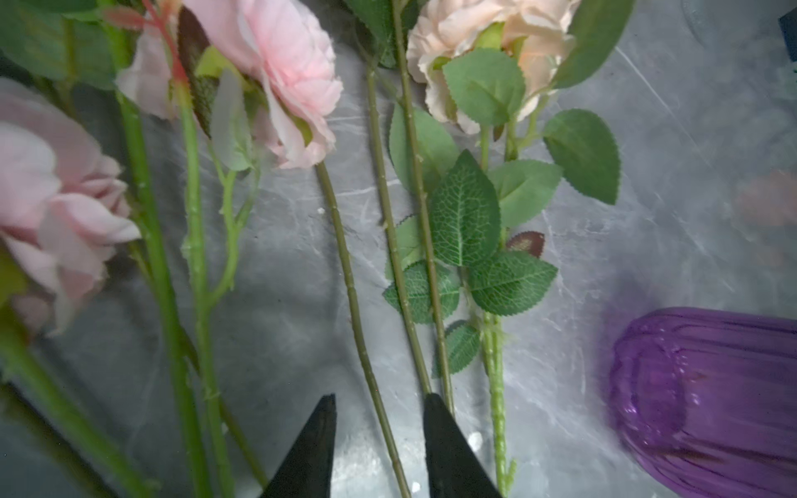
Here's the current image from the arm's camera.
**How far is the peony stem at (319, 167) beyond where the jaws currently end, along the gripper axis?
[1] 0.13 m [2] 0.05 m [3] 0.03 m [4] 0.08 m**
4

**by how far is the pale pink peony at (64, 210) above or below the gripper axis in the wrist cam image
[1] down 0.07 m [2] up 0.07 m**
2

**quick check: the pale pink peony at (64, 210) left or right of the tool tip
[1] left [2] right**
1

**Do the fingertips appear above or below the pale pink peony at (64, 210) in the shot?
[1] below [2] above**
1

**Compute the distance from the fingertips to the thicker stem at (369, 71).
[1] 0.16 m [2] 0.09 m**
1

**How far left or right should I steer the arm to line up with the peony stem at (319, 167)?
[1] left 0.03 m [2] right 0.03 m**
1

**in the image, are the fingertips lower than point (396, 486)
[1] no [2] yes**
1

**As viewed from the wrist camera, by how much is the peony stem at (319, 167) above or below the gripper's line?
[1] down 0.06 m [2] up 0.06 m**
2

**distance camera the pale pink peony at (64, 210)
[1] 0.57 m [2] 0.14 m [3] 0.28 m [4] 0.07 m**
4

